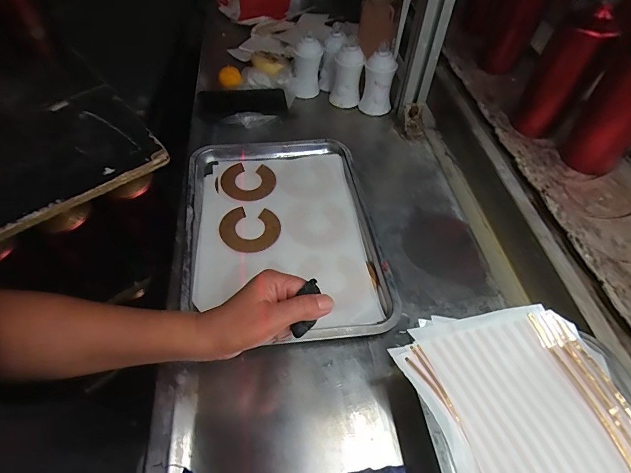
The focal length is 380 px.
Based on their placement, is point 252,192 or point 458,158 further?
point 458,158

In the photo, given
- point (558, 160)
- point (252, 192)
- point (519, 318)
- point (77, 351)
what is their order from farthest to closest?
1. point (558, 160)
2. point (252, 192)
3. point (519, 318)
4. point (77, 351)

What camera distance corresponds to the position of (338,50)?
72.6cm

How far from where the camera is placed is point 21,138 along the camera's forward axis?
542 millimetres

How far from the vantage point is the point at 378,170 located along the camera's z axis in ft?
2.227

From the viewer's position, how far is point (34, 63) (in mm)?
692

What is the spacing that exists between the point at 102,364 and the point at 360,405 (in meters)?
0.258

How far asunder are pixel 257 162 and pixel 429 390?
0.419 meters

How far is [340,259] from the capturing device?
50.7cm

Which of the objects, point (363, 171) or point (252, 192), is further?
point (363, 171)

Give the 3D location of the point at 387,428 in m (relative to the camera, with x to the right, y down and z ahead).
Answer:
(0.071, 0.193, 0.392)

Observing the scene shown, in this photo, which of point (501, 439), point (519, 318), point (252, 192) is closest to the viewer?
point (501, 439)

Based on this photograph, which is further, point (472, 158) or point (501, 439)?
point (472, 158)

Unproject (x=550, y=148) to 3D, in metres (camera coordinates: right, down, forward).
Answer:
(0.387, -0.145, 0.668)

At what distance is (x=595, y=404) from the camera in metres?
0.373

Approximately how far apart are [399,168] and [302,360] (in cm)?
38.2

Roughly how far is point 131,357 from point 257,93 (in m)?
0.565

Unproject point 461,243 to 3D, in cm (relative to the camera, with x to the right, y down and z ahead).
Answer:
(20.2, 1.0, 55.3)

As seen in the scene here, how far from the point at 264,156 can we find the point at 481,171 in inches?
15.71

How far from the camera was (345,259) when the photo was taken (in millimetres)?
506

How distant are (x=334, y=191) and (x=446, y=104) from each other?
1.131ft

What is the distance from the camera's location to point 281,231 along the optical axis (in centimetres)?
53.1

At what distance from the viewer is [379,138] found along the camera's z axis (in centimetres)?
71.6
